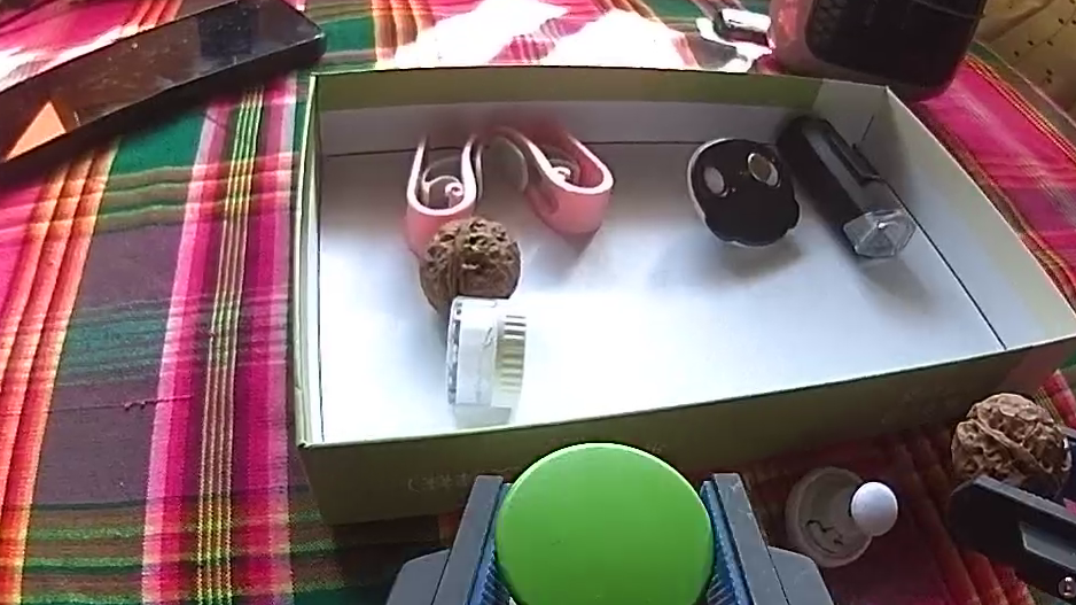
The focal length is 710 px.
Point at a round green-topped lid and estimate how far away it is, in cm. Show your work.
Position in the image: (602, 543)
Endpoints: (499, 573), (713, 543)
Span in the image = √((713 - 499)² + (573 - 543)²) = 216 px
True span ≈ 3.1 cm
Depth = focal length · true span / span in the image = 710 · 3.1 / 216 = 10.2 cm
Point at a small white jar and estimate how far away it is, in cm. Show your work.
Position in the image: (485, 357)
Endpoints: (482, 408), (489, 299)
Span in the image = √((489 - 482)² + (408 - 299)²) = 109 px
True span ≈ 2.6 cm
Depth = focal length · true span / span in the image = 710 · 2.6 / 109 = 16.9 cm
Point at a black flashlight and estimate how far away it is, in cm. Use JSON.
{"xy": [849, 202], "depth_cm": 25.2}
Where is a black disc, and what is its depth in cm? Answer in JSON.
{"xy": [746, 193], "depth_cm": 24.2}
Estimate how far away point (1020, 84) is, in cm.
45.9
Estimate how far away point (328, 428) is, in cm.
16.8
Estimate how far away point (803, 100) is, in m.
0.281
